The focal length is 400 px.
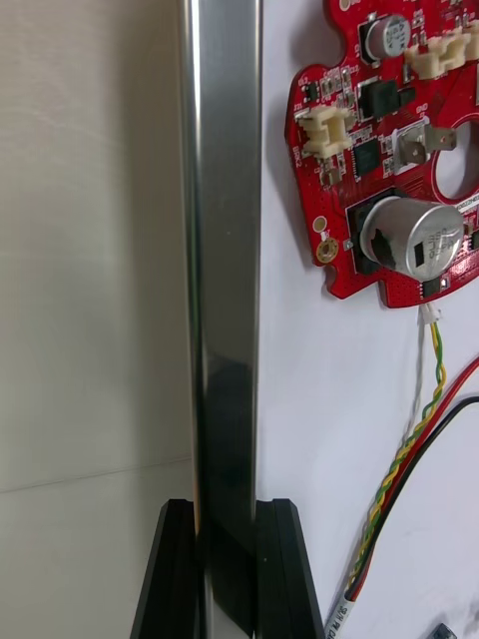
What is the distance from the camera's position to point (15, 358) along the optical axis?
11.1cm

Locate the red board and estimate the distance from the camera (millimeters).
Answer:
[381,171], 120 millimeters

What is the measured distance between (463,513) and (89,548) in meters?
0.166

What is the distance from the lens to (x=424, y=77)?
0.113m

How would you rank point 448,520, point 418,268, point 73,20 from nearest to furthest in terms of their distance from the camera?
point 73,20, point 418,268, point 448,520

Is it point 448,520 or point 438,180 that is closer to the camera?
point 438,180

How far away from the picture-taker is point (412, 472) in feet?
0.547

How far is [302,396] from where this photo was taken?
141 millimetres

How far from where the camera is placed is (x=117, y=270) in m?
0.111

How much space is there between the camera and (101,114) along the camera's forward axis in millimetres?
98

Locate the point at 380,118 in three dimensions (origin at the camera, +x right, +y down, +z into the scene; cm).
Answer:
(4.4, -5.9, 11.5)

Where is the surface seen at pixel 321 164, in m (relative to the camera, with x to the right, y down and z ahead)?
(0.026, -0.045, 0.114)

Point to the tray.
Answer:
(221,249)

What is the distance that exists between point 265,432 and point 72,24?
13.1 centimetres

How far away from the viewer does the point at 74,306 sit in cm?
11.1

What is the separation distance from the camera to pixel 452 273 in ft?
0.449

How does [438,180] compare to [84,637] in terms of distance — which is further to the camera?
[84,637]

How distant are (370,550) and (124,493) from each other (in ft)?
0.380

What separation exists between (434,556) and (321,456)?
0.316ft
